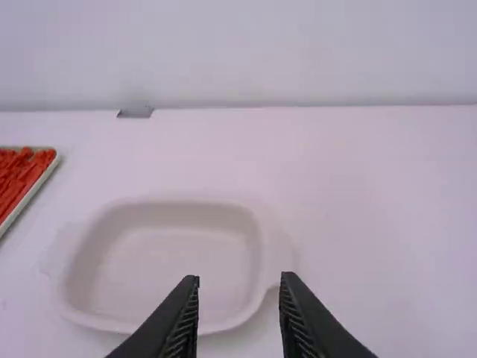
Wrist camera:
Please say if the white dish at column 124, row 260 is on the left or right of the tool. left
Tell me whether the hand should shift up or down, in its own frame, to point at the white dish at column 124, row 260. down
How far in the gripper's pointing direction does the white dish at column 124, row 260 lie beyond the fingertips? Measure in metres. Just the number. 0.175
